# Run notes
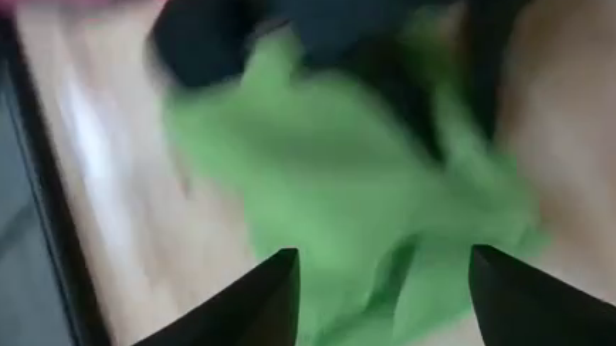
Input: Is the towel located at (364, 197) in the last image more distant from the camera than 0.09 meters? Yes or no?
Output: yes
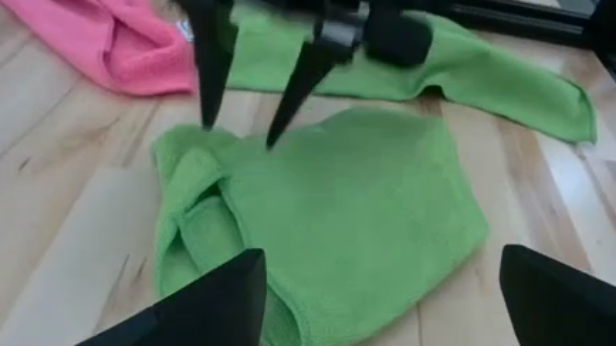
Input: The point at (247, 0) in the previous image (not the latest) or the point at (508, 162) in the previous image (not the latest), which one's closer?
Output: the point at (247, 0) in the previous image (not the latest)
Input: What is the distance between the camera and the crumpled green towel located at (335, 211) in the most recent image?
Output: 0.300 meters
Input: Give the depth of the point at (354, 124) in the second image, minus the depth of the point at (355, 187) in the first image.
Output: 0.134 meters
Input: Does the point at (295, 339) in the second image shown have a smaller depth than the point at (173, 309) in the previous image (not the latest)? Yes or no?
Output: yes
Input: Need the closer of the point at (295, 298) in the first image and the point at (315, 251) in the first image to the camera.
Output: the point at (295, 298) in the first image
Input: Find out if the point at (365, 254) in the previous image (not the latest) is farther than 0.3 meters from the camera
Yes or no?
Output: no
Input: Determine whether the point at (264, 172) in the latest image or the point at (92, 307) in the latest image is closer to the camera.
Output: the point at (92, 307) in the latest image
